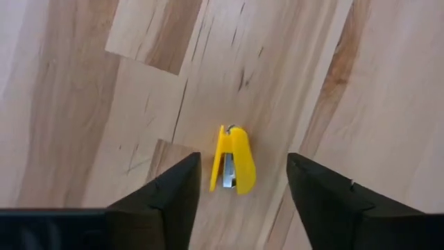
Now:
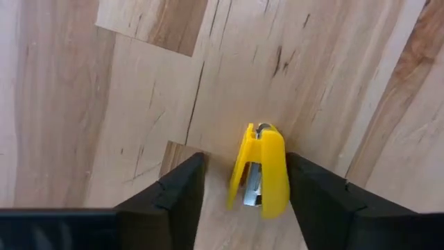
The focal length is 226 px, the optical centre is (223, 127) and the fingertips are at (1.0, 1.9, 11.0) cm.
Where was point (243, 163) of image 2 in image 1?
[219, 154]
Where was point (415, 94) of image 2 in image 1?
[337, 104]
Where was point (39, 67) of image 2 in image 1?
[58, 79]
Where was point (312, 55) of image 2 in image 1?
[265, 76]
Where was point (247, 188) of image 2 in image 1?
[224, 173]
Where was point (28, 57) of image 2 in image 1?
[48, 71]
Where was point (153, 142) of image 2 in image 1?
[146, 140]
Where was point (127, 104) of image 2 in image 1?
[127, 110]
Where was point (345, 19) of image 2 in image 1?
[287, 52]
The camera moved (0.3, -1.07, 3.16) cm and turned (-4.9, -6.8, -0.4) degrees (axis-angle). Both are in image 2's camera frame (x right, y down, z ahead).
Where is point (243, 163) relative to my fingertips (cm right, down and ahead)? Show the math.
Same point in image 1: (219, 154)
Lens distortion: small
Corrected for the turn = (219, 154) rotated by (4.9, 6.8, 0.4) degrees = (246, 135)
Disparity in y = 135 - 163 = -28 px
Pixels from centre = 135 - 127 = 8 px
Depth = (focal length · move down - pixels from centre · move ahead) / disparity = (226 · (-1.07) - 8 · 3.16) / (-28) = (-241.82 - 25.28) / (-28) = -267.1 / (-28) = 9.5 cm
Right of the camera = (x - centre x) · depth / focal length = (243 - 223) · 9.5 / 226 = 0.8 cm
Down from the camera = (y - centre y) · depth / focal length = (163 - 127) · 9.5 / 226 = 1.5 cm
From the fingertips = (right, down, depth) - fingertips = (0.8, 1.5, 9.5) - (1.0, 1.9, 11.0) = (-0.2, -0.4, -1.5) cm
Between the fingers? yes
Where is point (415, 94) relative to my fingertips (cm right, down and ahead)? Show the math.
Same point in image 1: (337, 104)
Lens distortion: small
Corrected for the turn = (337, 104) rotated by (4.9, 6.8, 0.4) degrees = (375, 83)
Disparity in x = 375 - 415 = -40 px
Pixels from centre = 375 - 223 = 152 px
Depth = (focal length · move right - pixels from centre · move ahead) / disparity = (226 · 0.3 - 152 · 3.16) / (-40) = (67.8 - 480.32) / (-40) = -412.52 / (-40) = 10.3 cm
Right of the camera = (x - centre x) · depth / focal length = (415 - 223) · 10.3 / 226 = 8.8 cm
Down from the camera = (y - centre y) · depth / focal length = (94 - 127) · 10.3 / 226 = -1.5 cm
From the fingertips = (right, down, depth) - fingertips = (8.8, -1.5, 10.3) - (1.0, 1.9, 11.0) = (7.8, -3.4, -0.7) cm
Between the fingers? no
